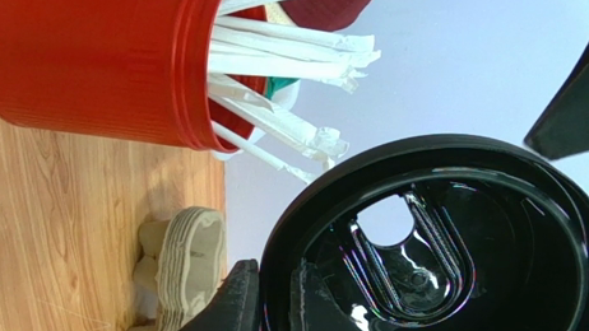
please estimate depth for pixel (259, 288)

0.114 meters

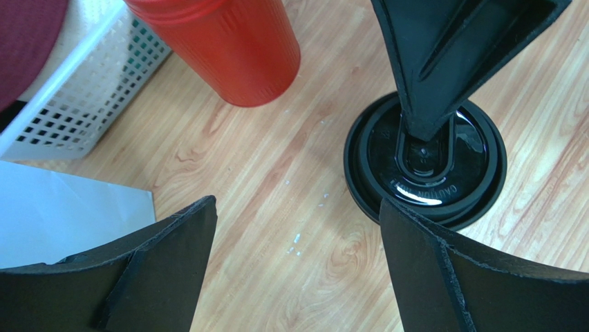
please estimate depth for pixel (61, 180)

0.227 meters

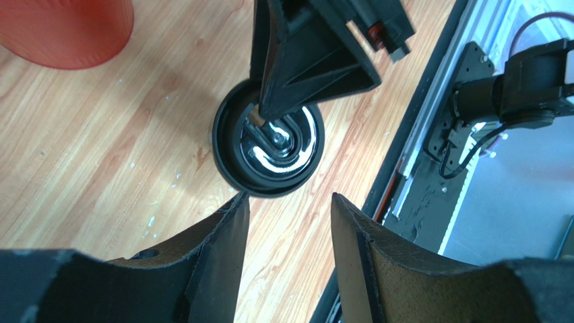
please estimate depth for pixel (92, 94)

0.246 meters

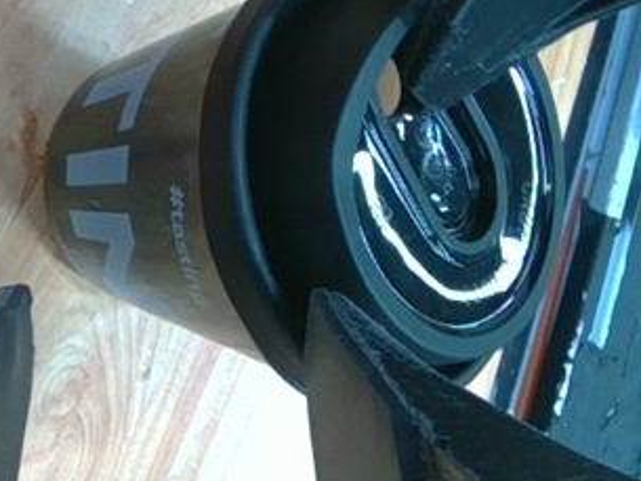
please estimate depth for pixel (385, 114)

0.157 meters

